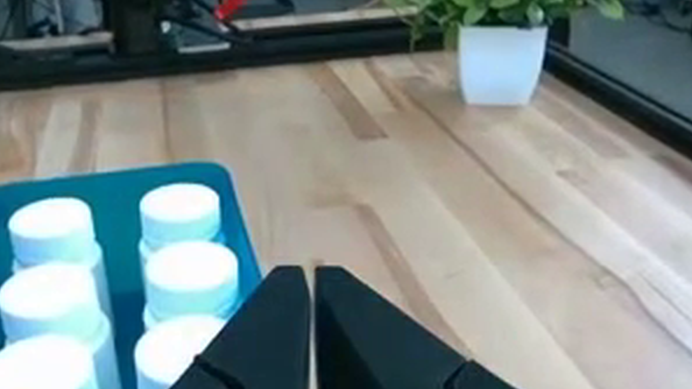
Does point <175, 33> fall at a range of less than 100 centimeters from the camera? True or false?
true

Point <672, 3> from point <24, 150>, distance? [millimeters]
I get 3788 millimeters.

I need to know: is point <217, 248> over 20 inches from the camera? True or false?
false

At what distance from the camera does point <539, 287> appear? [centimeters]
Roughly 40 centimeters.

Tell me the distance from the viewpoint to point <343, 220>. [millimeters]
Approximately 465 millimeters.

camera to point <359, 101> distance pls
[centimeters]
That's 65 centimeters.

